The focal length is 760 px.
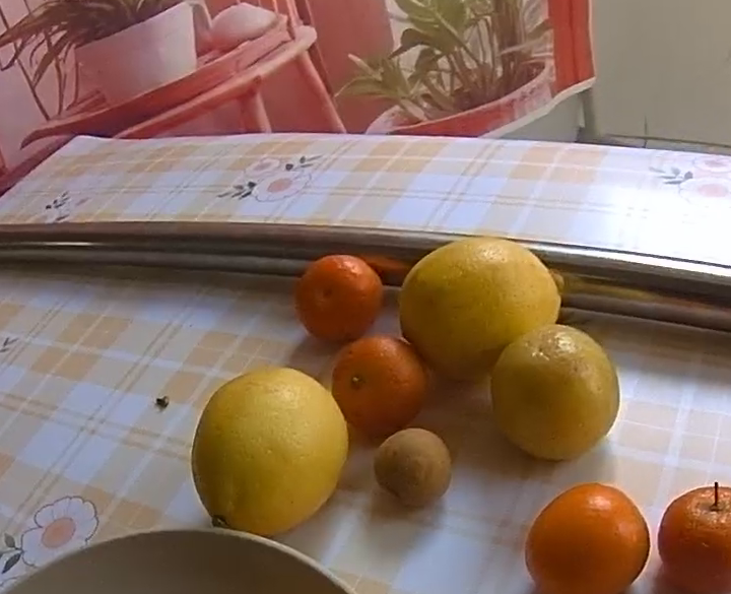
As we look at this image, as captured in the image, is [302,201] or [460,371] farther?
[302,201]

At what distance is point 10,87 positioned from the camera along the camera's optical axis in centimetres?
74.1

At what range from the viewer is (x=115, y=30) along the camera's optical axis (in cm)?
78.1

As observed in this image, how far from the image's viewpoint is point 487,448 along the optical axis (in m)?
0.28

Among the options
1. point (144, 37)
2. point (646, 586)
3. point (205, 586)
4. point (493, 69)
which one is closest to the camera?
point (646, 586)

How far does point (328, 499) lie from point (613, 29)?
123.0 cm

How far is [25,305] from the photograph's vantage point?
46.4cm

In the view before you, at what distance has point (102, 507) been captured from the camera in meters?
0.30

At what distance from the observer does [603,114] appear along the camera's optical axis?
1.37 m

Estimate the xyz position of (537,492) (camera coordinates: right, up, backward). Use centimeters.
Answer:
(6.1, -6.8, -25.8)

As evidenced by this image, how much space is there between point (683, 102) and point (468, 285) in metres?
1.21

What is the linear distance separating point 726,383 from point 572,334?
7.5 cm

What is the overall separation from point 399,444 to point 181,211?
0.30 m

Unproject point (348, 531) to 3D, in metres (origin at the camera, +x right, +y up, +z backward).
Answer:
(-0.006, -0.084, -0.265)

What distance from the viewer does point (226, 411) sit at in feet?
0.83

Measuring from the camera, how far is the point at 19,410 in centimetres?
37.4

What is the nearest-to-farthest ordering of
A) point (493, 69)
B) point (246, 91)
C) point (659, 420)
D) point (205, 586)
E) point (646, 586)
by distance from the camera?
point (646, 586) → point (205, 586) → point (659, 420) → point (246, 91) → point (493, 69)

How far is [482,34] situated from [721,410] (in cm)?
90.2

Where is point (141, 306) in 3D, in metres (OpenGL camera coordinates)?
(-0.128, -0.003, -0.422)

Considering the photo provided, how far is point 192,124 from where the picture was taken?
872mm

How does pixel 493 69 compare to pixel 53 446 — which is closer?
pixel 53 446

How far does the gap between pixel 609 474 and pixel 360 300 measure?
13.4 cm

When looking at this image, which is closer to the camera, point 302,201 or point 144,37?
point 302,201
